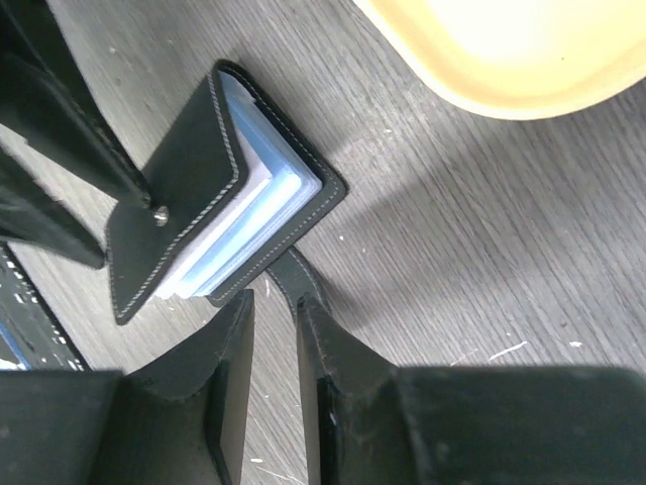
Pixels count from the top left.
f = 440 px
Direction check: does moving the black card holder @ 196,169 to the tan tray @ 523,60 mean going left or right in the image? right
Up or down in the image: which way must the black card holder @ 196,169 move to reach the tan tray @ 523,60? up
Moving the gripper 3.5 cm ahead, are its fingertips carried past the black card holder @ 196,169? Return a boolean. False
